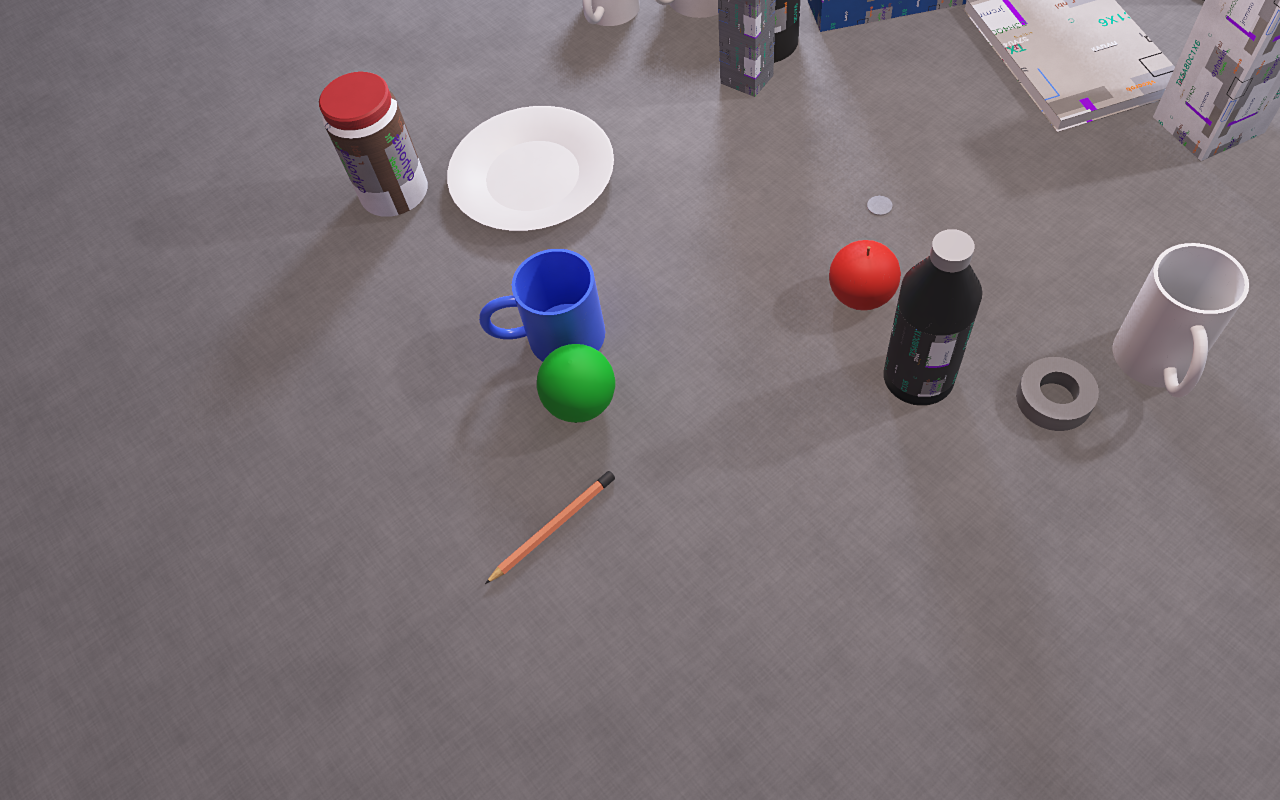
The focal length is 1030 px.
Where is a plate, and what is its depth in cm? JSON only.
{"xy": [530, 168], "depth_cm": 107.2}
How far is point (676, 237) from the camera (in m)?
1.012
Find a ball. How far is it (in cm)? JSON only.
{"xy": [575, 383], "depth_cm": 85.9}
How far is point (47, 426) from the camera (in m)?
0.963
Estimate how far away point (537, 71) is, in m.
1.154
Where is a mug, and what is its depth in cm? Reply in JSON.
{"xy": [1176, 327], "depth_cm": 81.1}
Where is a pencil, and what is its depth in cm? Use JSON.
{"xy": [552, 525], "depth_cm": 85.3}
